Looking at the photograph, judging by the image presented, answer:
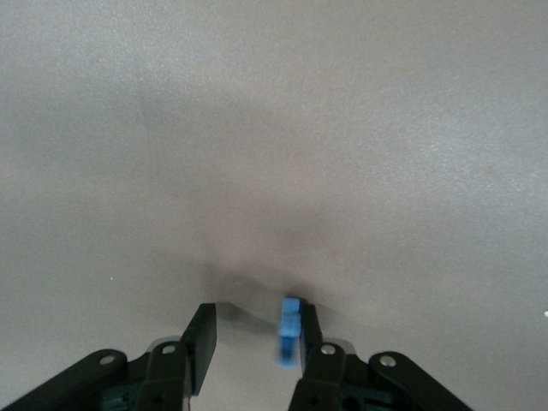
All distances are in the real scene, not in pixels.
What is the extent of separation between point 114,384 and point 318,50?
0.14 meters

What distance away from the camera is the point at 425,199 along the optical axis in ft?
0.46

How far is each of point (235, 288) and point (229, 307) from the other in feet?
0.04

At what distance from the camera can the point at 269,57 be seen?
5.30 inches

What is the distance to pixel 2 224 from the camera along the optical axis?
0.518 feet

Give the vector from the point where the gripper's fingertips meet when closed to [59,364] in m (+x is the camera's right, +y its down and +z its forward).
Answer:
(-0.102, 0.018, 0.006)

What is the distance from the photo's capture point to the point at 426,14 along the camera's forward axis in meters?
0.13

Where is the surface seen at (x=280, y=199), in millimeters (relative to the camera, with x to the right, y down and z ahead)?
(2, -4, 145)

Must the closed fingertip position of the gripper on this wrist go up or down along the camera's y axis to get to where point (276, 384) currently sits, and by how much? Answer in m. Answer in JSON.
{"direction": "down", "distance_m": 0.024}

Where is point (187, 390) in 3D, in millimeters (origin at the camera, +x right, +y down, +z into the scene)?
(-28, 57, 103)

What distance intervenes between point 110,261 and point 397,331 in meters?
0.14

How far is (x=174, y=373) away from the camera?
0.320 feet

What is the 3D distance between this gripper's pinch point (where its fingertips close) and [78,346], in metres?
0.09

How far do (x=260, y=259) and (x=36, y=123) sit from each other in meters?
0.12

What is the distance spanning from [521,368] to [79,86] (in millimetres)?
235

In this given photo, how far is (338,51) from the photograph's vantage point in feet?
0.43

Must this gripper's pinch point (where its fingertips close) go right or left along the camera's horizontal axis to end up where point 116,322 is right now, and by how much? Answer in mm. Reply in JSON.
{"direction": "left", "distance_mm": 69}

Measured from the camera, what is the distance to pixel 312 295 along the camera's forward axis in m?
0.15

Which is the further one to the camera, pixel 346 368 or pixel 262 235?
pixel 262 235

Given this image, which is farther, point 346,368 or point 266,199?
point 266,199

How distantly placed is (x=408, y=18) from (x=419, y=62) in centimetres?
1.7

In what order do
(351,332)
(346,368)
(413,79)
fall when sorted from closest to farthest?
(346,368) < (413,79) < (351,332)

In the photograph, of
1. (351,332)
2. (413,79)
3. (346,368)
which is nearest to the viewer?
(346,368)

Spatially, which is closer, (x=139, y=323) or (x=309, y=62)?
(x=309, y=62)

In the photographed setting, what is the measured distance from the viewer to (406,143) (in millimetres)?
137

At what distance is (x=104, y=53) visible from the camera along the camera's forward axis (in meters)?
0.14

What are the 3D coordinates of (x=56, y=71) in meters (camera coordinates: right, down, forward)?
(-0.095, -0.060, 0.142)
